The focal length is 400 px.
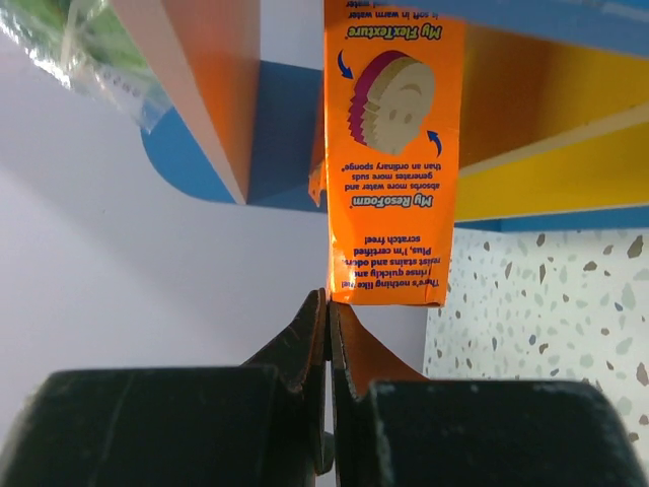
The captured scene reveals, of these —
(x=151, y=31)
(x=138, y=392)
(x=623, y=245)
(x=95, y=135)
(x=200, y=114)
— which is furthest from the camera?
(x=95, y=135)

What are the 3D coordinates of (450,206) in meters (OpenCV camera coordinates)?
(0.035, -0.013, 0.119)

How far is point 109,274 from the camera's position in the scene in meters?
0.82

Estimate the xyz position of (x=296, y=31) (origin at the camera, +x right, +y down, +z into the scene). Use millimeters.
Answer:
(-69, -419, 762)

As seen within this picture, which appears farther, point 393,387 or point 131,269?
point 131,269

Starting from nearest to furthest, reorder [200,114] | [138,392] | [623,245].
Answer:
[138,392] < [200,114] < [623,245]

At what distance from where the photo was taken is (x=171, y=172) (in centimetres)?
52.4

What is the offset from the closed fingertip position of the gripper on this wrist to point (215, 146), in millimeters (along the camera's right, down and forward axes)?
(-58, -70, 52)

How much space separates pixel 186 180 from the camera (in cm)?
52.7

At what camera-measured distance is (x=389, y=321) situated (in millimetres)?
897

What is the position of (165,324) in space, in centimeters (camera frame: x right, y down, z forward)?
(-35.1, 15.6, 83.6)

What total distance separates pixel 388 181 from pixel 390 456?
0.10 m

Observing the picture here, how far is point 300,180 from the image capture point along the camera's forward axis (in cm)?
55.0

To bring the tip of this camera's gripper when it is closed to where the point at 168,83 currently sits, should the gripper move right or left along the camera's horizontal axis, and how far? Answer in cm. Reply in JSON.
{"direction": "left", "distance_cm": 5.0}

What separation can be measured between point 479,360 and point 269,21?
722 mm

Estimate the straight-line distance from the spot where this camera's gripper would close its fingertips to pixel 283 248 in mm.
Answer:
712

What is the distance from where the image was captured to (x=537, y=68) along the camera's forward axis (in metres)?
0.15

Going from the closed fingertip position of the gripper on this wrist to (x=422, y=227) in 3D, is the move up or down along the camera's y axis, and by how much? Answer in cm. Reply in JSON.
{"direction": "up", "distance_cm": 2.5}

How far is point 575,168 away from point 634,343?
0.21m

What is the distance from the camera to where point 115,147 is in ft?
2.64

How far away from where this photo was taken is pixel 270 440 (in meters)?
0.04

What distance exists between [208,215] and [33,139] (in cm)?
37.0

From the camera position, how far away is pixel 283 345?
92 mm

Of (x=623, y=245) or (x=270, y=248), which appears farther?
(x=270, y=248)

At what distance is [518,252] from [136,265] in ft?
2.37

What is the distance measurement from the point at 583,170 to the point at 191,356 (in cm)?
79.0

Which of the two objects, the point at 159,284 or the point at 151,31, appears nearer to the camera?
the point at 151,31
